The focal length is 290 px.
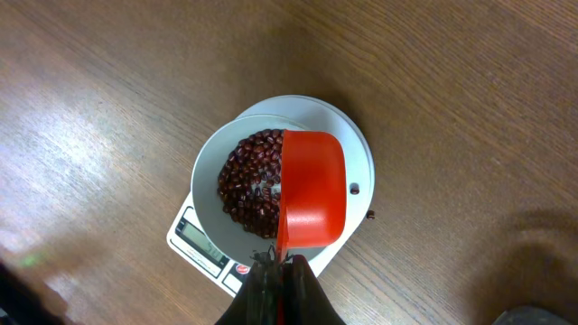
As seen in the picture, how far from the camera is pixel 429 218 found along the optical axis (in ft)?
0.904

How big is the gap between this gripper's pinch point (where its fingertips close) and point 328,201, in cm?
3.6

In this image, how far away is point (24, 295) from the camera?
1.305 feet

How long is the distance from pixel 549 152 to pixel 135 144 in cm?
40.7

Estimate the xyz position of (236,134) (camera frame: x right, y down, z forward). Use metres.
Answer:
(-0.040, -0.021, 0.232)

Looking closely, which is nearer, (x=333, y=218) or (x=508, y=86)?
(x=333, y=218)

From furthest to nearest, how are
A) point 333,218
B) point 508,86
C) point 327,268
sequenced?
point 327,268 → point 508,86 → point 333,218

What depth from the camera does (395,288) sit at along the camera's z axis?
0.290 metres

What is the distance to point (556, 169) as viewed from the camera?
0.819 ft

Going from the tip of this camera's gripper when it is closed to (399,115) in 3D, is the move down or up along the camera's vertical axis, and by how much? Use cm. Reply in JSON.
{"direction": "up", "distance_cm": 7.8}

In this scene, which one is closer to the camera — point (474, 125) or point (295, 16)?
point (474, 125)

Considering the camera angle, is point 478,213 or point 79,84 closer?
point 478,213

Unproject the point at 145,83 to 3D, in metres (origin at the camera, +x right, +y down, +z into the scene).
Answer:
(-0.155, -0.086, 0.322)

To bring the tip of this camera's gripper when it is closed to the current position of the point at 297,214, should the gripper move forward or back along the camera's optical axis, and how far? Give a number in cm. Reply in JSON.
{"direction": "forward", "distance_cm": 2.4}

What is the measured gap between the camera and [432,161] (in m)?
0.270

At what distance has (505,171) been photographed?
25.8cm

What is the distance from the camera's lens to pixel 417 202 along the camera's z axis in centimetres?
27.6

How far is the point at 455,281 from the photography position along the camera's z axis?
0.908 ft

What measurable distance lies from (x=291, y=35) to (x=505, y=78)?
0.194 meters

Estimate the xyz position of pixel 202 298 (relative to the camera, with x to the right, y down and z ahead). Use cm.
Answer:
(-9.7, 15.9, 33.8)

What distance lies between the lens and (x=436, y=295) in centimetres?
28.2

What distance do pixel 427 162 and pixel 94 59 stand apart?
1.232ft

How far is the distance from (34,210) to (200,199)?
297mm

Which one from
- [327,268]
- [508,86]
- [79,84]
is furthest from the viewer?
[79,84]

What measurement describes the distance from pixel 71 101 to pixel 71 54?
0.177ft

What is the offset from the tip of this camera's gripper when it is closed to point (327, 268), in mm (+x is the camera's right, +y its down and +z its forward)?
(42, 75, 207)

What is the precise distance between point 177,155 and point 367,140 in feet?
0.666
